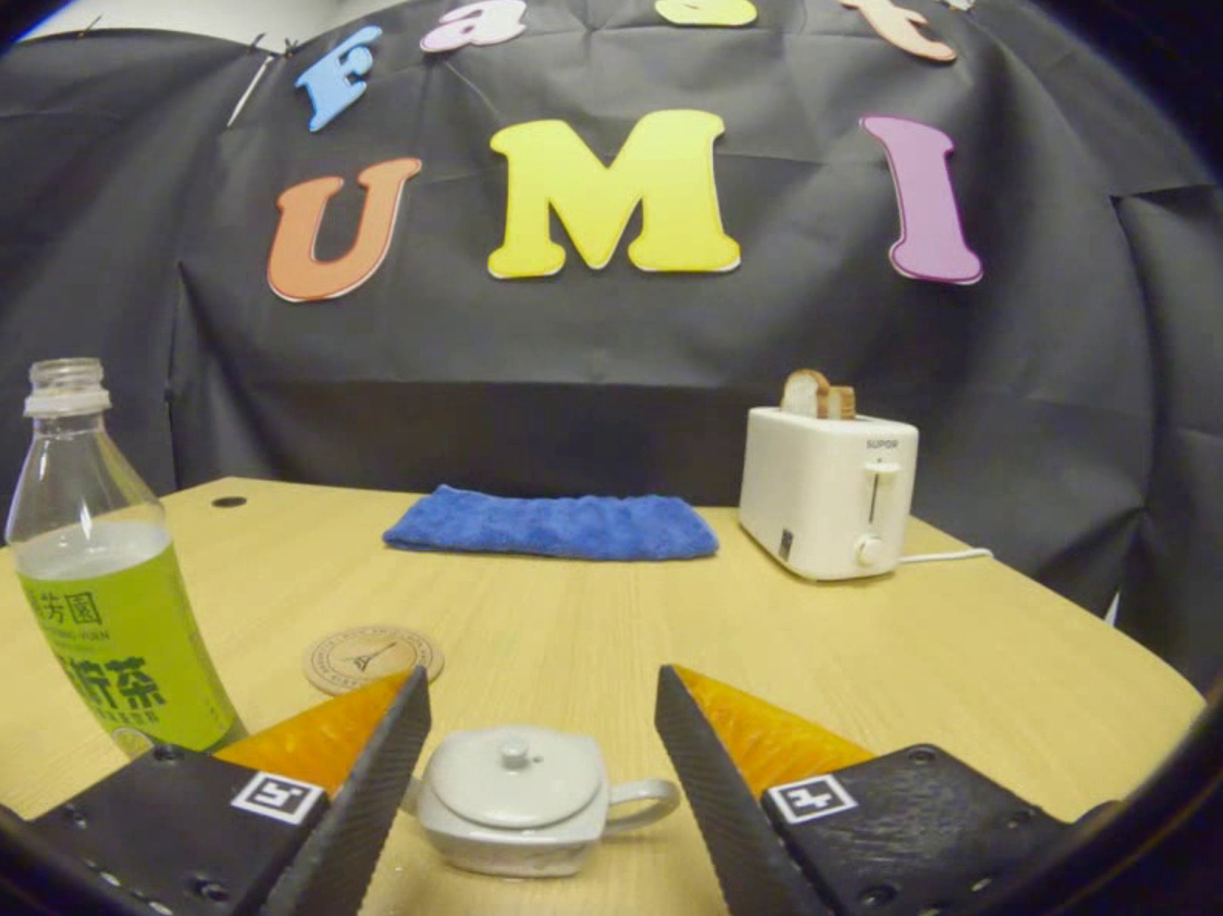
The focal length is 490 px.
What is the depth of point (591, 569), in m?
0.452
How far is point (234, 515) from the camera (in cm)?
56.7
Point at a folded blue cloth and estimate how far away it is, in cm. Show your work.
Pixel: (552, 524)
Endpoints: (401, 517), (712, 532)
Size in the image = √((712 − 401)² + (532 − 517)²) = 311 px
Real size ≈ 34.8 cm
Distance from the camera = focal length × real size ÷ size in the image = 490 × 34.8 ÷ 311 = 54.8 cm
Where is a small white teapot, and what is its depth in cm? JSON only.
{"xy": [516, 798], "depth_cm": 10.2}
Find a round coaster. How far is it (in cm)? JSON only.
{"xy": [372, 657], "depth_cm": 27.5}
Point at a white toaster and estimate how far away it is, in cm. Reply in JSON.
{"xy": [828, 488], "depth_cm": 37.5}
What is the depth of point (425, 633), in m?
0.321
